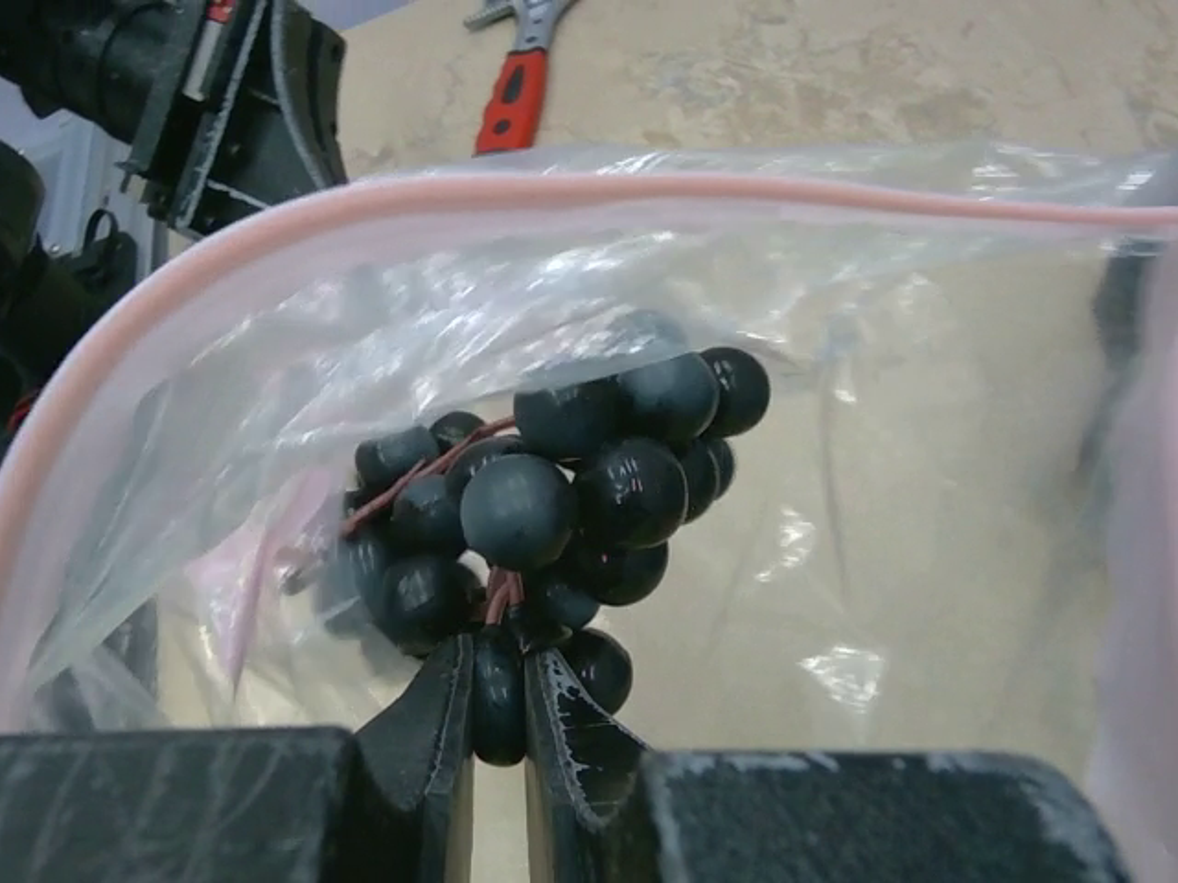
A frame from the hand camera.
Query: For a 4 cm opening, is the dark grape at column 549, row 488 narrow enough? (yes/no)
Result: yes
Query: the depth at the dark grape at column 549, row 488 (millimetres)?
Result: The dark grape at column 549, row 488 lies at roughly 142 mm from the camera.
